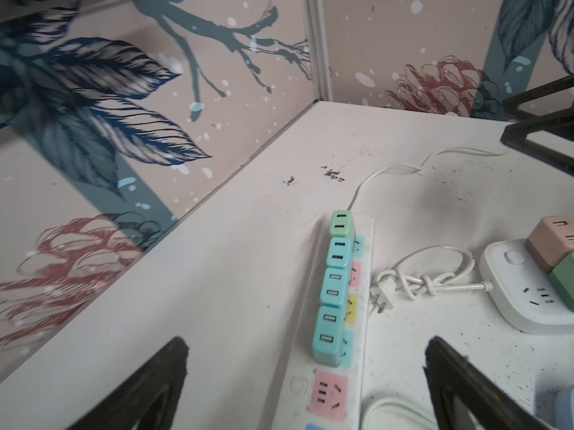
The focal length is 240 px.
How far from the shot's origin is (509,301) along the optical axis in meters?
0.24

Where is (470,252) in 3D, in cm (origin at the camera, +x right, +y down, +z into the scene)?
(24.8, 4.7, 30.8)

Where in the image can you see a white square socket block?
[543, 309]

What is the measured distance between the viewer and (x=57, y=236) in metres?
0.41

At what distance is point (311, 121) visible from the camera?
0.67m

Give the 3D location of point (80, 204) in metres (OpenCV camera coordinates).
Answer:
(-0.338, -0.018, 0.425)

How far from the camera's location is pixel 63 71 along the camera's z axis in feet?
1.20

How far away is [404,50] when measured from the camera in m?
0.56

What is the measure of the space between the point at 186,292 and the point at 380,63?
67.1 centimetres

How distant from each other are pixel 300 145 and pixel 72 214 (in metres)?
0.45

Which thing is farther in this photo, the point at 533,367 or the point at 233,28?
the point at 233,28

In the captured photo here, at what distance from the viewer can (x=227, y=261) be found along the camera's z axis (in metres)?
0.42

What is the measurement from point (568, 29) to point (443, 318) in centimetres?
52.3

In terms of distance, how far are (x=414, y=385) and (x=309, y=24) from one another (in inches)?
30.55

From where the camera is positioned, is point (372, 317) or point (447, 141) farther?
point (447, 141)

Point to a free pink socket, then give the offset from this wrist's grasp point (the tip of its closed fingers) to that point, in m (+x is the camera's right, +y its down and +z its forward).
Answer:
(328, 394), offset (0.036, 0.116, 0.143)

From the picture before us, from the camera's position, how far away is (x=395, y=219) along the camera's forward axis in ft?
1.26

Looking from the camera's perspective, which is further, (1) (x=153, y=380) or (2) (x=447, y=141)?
(2) (x=447, y=141)

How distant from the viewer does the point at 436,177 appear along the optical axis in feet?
1.38
